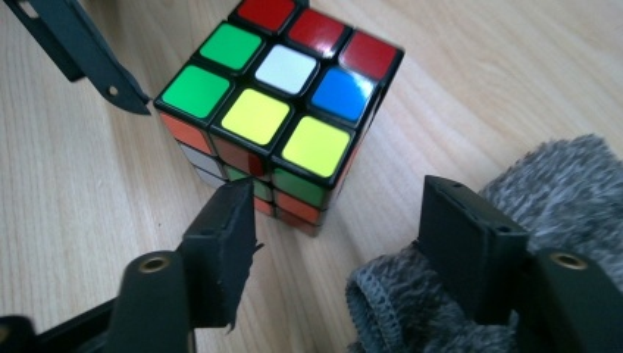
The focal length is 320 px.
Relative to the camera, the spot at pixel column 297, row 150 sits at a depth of 8.0 cm.
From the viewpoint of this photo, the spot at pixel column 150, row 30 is 17.2 cm away.
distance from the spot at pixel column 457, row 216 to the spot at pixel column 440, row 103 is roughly 10.8 cm
